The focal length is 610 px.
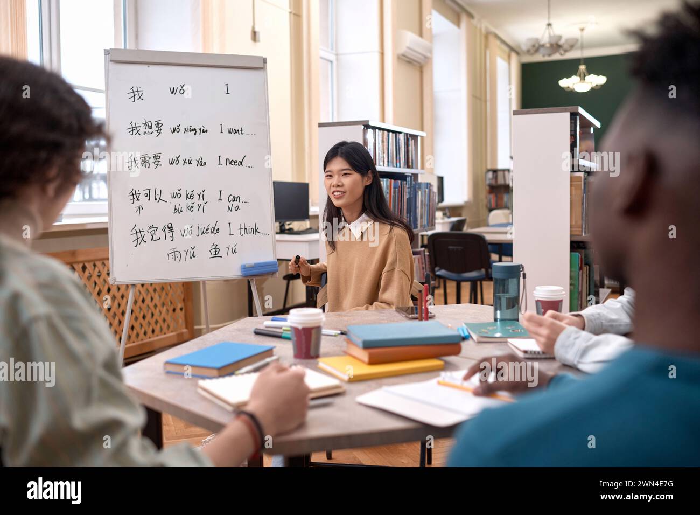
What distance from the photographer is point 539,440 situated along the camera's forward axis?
0.57m

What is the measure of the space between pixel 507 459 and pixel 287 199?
4583mm

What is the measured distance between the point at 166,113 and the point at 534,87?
11.7m

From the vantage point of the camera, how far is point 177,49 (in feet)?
14.9

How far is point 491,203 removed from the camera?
11.1m

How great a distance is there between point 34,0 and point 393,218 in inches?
106

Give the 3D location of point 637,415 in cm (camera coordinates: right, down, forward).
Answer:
(27, 15, 56)

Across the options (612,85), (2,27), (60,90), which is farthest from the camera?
(612,85)

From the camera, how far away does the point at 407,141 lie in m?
4.64

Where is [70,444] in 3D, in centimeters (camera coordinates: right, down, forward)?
(-34, 23, 73)

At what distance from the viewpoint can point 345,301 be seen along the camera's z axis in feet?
8.84

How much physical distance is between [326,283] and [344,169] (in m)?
0.53

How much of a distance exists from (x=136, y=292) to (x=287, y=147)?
216cm

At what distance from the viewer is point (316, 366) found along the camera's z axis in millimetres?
1377

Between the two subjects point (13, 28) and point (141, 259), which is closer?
point (141, 259)

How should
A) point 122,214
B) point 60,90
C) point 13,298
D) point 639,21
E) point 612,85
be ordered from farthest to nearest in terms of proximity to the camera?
point 612,85, point 122,214, point 60,90, point 13,298, point 639,21

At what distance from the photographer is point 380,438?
1020 mm

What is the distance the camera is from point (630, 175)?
59 centimetres

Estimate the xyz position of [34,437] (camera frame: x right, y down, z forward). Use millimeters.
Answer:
(-372, 212, 716)

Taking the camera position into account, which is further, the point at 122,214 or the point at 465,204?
the point at 465,204

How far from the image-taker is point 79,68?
3.99 meters

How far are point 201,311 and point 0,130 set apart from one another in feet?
13.3

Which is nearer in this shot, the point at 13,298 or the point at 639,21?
the point at 639,21
